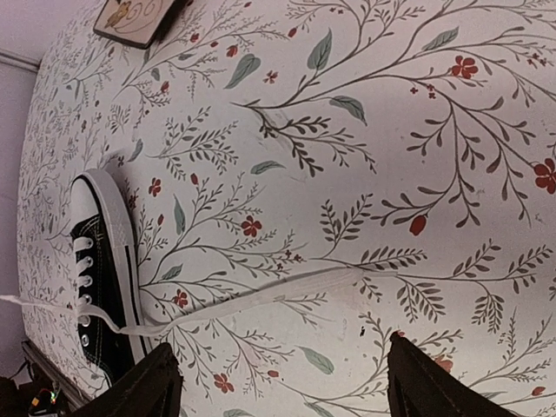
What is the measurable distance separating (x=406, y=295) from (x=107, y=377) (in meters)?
0.23

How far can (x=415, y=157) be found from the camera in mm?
145

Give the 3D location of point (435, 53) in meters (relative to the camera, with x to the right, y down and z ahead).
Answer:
(0.091, -0.089, 0.140)

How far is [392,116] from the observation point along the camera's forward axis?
152 millimetres

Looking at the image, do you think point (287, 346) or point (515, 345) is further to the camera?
point (287, 346)

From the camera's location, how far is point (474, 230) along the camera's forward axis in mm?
128

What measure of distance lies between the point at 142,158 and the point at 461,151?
25.0 cm

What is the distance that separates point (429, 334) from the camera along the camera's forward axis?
0.13 metres

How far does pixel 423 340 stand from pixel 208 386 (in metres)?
0.17

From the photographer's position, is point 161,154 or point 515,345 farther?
point 161,154

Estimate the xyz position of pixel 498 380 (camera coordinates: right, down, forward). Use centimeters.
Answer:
(12.0, 9.5, 11.2)

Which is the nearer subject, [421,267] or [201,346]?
[421,267]

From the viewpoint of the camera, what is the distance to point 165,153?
235 millimetres

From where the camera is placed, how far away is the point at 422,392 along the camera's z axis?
0.06 m

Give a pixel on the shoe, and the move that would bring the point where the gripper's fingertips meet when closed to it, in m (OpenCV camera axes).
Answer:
(100,287), offset (-0.153, 0.016, 0.120)

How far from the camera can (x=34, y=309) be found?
0.42m

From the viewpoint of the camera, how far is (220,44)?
0.22 m

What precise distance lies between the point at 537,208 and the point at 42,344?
28.16 inches
